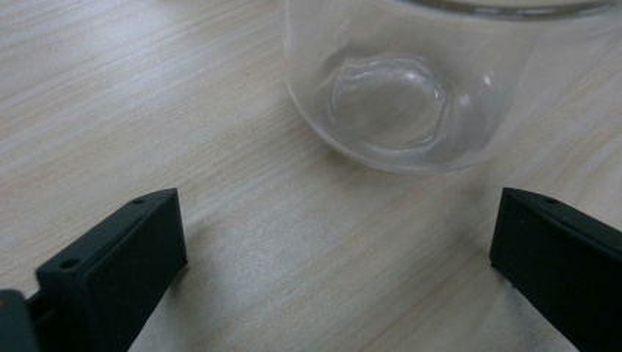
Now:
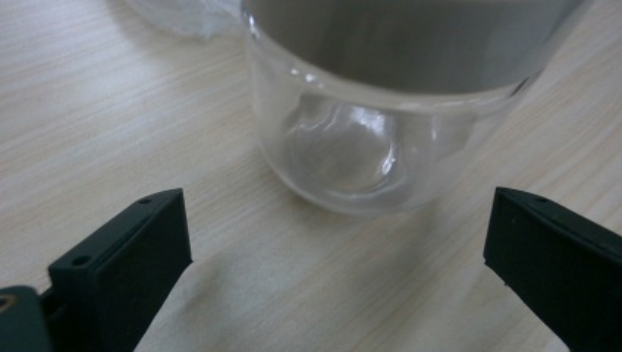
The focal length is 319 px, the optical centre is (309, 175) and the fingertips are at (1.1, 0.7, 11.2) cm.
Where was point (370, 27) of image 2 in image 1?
out of view
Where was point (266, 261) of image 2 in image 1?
[297, 224]
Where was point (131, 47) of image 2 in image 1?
out of view
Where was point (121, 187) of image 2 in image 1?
[138, 142]
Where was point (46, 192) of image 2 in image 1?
[60, 148]
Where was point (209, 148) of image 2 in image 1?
[232, 101]
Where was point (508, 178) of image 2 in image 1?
[577, 135]
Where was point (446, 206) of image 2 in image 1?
[503, 166]
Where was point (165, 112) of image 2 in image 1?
[182, 61]
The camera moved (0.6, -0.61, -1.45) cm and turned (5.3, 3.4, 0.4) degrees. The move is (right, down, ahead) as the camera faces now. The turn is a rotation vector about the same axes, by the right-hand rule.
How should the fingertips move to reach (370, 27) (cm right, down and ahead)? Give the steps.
Same point in image 1: out of view, so can't triangulate
Depth by eye ≈ 14.0 cm
Right of the camera = (x - centre x) · depth / focal length = (370 - 309) · 14.0 / 319 = 2.7 cm
Down from the camera = (y - centre y) · depth / focal length = (27 - 175) · 14.0 / 319 = -6.5 cm
Offset = (right, down, depth) - fingertips = (2.7, -6.5, 14.0) - (1.1, 0.7, 11.2) = (1.6, -7.2, 2.8) cm
If I closed now, would that point be between the fingertips? no
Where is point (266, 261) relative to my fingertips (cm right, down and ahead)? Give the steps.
Same point in image 1: (297, 224)
Lens distortion: small
With the camera's turn undone = (297, 224) rotated by (-5.3, -3.4, -0.4) degrees = (278, 255)
Disparity in x = 278 - 266 = 12 px
Pixels from centre = 278 - 309 = -31 px
Depth = (focal length · move right - pixels from centre · move ahead) / disparity = (319 · 0.6 - (-31) · (-1.45)) / 12 = (191.4 - 44.95) / 12 = 146.45 / 12 = 12.2 cm
Right of the camera = (x - centre x) · depth / focal length = (266 - 309) · 12.2 / 319 = -1.6 cm
Down from the camera = (y - centre y) · depth / focal length = (261 - 175) · 12.2 / 319 = 3.3 cm
Offset = (right, down, depth) - fingertips = (-1.6, 3.3, 12.2) - (1.1, 0.7, 11.2) = (-2.7, 2.6, 1.0) cm
If I closed now, would that point be between the fingertips? no
